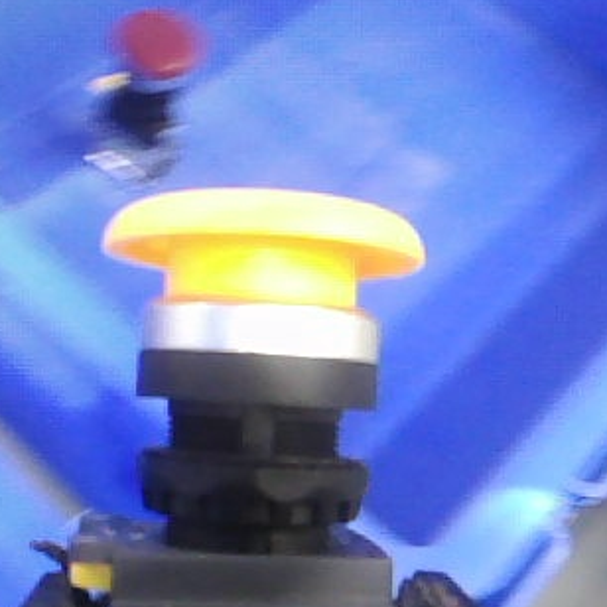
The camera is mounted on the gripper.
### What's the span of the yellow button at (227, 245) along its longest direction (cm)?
roughly 3.8 centimetres

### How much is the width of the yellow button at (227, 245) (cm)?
roughly 1.2 centimetres

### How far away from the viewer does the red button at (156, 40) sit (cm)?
roughly 43.1 centimetres

